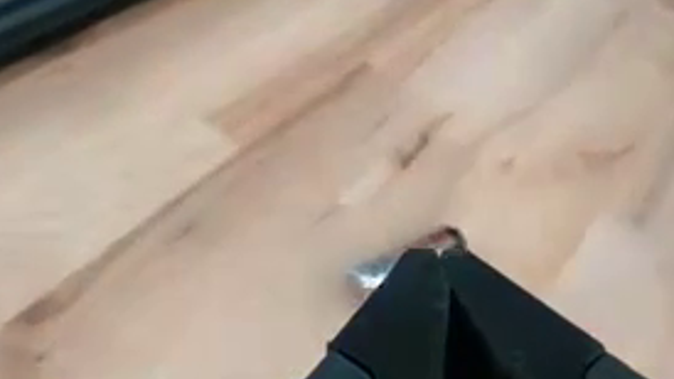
Along the camera's viewing axis, point x=333, y=151 is 13 in out.
The depth of point x=544, y=311 is 3 in.
The camera sees point x=352, y=262 at a depth of 12 in.
Along the camera's viewing axis, point x=227, y=360 is 10 in out.
Measured point to point, point x=535, y=52 and point x=333, y=151 are 6 in apart.
From the camera's viewpoint, the farther of point x=535, y=52 and point x=537, y=203 is point x=535, y=52.
The estimated depth of point x=500, y=225 from the camera is 13 in.
